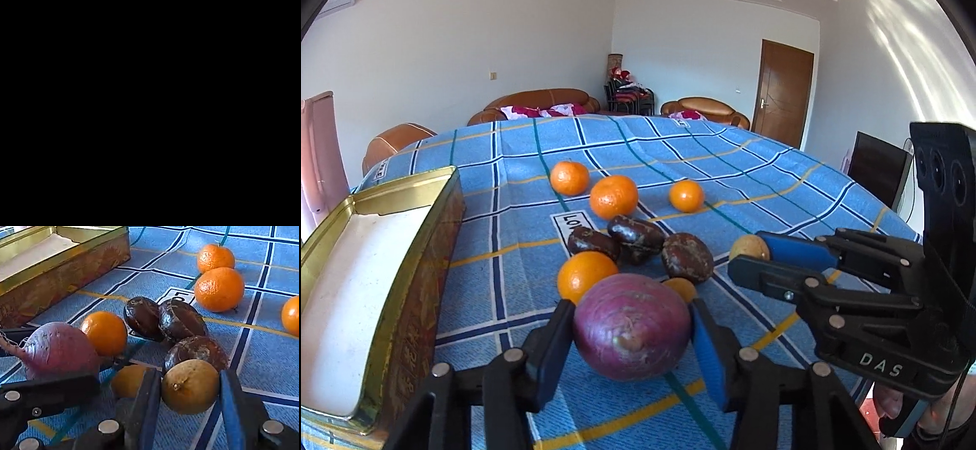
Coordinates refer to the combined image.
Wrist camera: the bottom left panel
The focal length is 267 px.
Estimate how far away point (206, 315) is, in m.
0.249
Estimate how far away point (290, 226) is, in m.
0.411
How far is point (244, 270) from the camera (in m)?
0.341
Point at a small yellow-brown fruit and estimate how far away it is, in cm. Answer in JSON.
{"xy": [190, 386], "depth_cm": 10.9}
